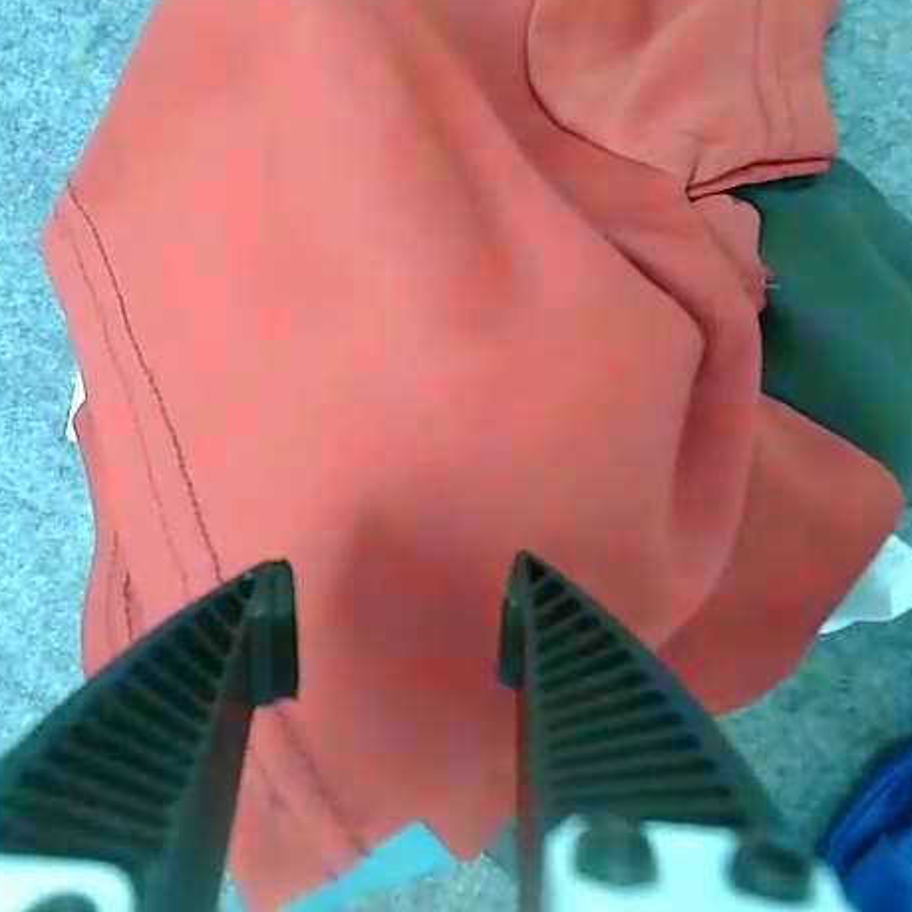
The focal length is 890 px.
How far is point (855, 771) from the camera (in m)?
0.27
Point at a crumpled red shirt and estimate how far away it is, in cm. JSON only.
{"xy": [394, 356], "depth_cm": 14.9}
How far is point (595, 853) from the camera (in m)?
0.07
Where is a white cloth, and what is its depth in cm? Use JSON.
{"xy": [893, 585], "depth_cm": 20.5}
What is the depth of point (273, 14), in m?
0.17
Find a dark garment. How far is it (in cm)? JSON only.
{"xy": [851, 338], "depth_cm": 19.1}
